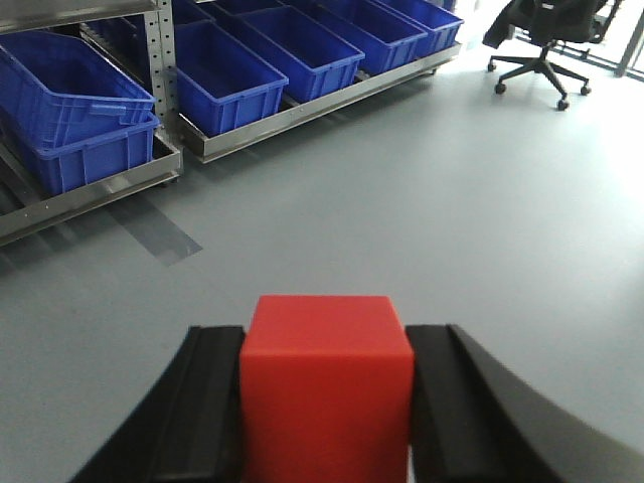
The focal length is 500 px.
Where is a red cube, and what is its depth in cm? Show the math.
Position in the image: (327, 369)
Edges: (240, 389), (411, 389)
Span in the image = 411 - 240 = 171 px
Physical span ≈ 3.5 cm
Depth = focal length × physical span / span in the image = 500 × 3.5 / 171 = 10.2 cm
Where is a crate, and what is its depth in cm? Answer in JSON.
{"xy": [208, 55], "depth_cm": 206.6}
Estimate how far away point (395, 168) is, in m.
2.146
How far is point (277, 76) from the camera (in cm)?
185.5
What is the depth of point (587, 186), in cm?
218.7
